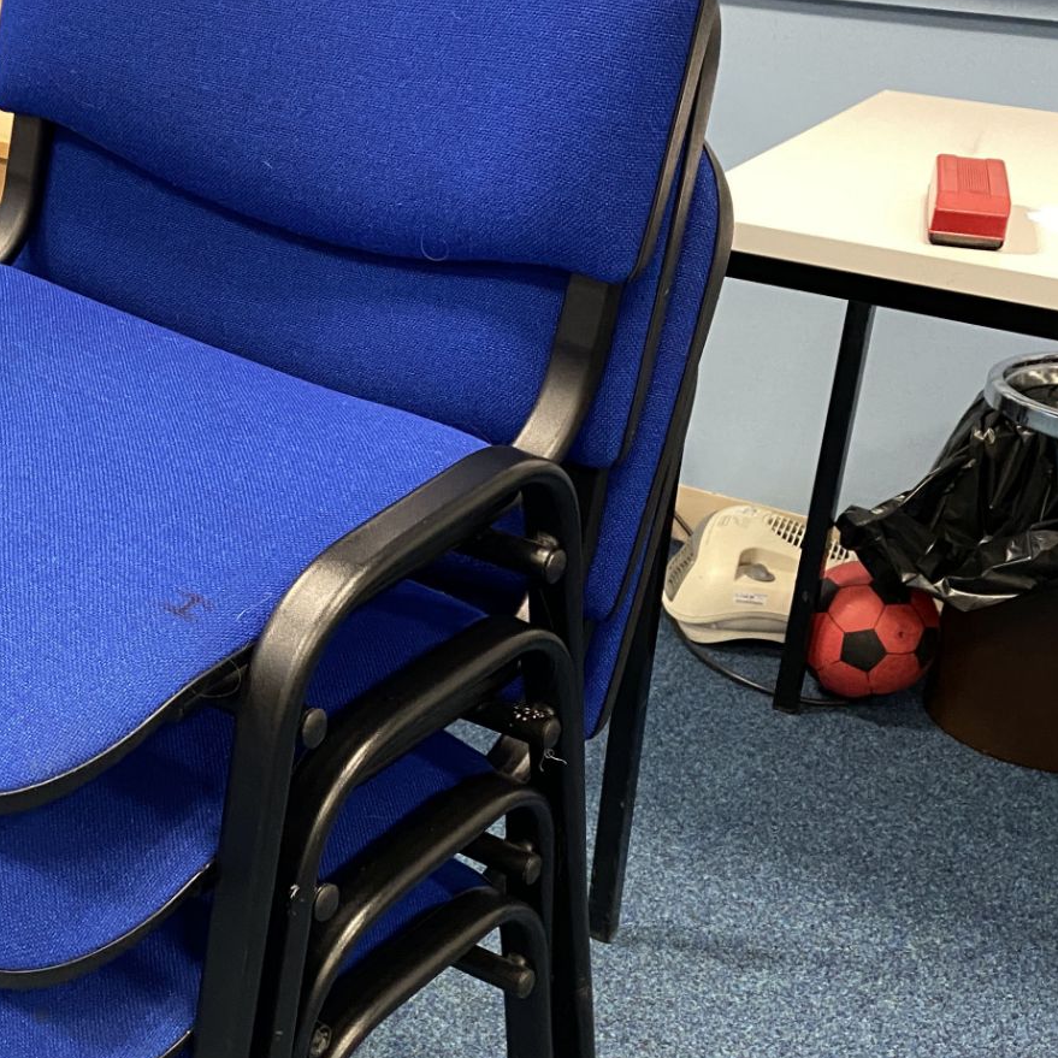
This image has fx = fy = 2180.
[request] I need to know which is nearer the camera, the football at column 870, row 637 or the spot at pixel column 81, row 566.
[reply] spot at pixel column 81, row 566
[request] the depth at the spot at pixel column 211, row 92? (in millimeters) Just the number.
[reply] 1345
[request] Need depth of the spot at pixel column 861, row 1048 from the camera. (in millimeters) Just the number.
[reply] 1811
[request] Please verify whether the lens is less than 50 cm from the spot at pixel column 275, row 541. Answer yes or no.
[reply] no
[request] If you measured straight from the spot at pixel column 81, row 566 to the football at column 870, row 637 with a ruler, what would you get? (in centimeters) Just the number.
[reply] 141.8
